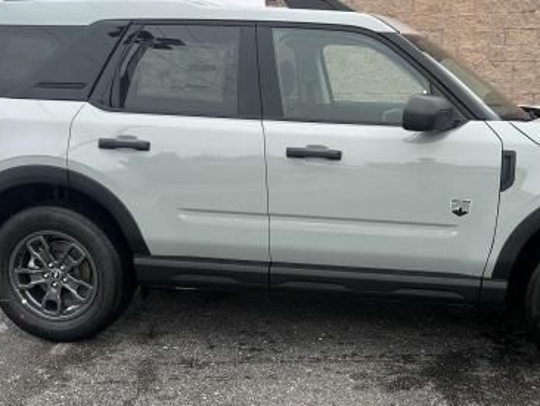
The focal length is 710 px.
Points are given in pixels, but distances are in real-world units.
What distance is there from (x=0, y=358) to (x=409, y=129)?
8.62 ft

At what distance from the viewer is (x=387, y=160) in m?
3.59

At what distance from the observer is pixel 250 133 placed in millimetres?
3801

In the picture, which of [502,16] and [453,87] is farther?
[502,16]

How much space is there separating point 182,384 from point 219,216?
0.91 metres

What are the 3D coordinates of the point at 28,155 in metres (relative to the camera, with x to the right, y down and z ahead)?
(-1.33, -0.26, 4.11)

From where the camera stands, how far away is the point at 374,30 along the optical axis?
3.77m

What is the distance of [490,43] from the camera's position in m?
9.42

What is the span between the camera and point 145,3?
13.4ft

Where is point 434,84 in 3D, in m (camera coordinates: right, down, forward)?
(0.85, -0.61, 3.65)

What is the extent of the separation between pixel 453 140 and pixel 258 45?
1.18m

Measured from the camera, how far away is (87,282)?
4279 mm

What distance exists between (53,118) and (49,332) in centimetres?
125

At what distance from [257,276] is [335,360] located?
644mm

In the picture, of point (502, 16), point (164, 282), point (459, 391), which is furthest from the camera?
point (502, 16)

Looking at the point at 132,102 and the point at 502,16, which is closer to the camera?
the point at 132,102

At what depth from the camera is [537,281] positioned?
3.55m

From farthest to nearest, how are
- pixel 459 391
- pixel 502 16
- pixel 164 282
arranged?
1. pixel 502 16
2. pixel 164 282
3. pixel 459 391

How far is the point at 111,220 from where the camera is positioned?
13.8 feet

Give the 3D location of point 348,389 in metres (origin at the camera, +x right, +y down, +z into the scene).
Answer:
(0.40, 0.95, 3.58)

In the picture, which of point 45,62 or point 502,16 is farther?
point 502,16

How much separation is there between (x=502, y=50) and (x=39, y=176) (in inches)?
281

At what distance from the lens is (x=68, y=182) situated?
4.07 m
